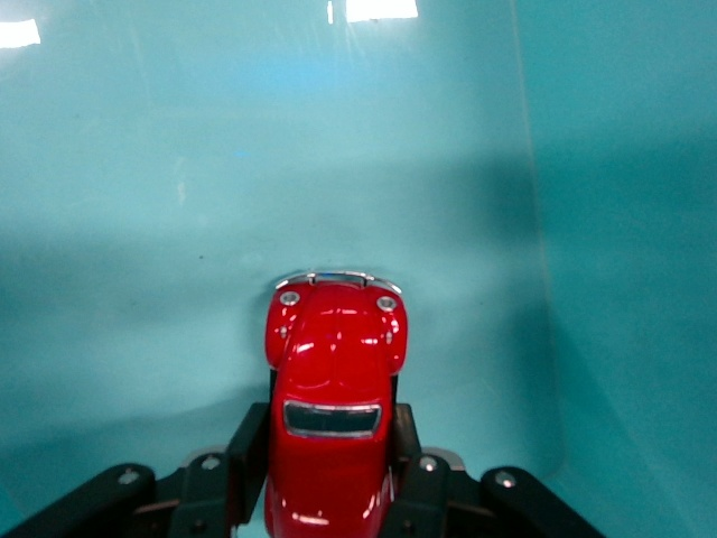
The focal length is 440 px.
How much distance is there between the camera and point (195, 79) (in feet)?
0.434

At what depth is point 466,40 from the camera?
0.148 metres

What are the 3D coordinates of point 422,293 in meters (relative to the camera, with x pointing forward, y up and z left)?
(0.172, -0.009, -0.024)

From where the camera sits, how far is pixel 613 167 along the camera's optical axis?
13.4 cm

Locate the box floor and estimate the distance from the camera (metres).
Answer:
(168, 168), 0.138 metres

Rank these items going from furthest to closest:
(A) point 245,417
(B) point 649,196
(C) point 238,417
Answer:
(C) point 238,417
(A) point 245,417
(B) point 649,196

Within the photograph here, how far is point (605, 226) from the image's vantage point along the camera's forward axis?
14.4cm

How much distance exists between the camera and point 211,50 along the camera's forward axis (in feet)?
0.430

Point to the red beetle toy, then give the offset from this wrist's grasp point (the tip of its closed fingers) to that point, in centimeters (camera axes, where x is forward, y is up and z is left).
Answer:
(336, 370), offset (-3.5, 3.0, -0.3)

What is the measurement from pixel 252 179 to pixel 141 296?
0.055 meters

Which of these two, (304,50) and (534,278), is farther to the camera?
(534,278)

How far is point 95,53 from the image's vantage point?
0.125 m

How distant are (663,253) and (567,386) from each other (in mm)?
88

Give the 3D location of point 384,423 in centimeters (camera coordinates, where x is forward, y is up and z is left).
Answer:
(12.9, -4.6, -0.7)

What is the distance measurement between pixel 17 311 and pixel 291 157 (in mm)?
102

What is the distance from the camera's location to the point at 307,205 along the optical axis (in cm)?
15.2

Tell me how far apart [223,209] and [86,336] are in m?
0.064

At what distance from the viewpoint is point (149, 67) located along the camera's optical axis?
129 millimetres

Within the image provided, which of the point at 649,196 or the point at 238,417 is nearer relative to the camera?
the point at 649,196
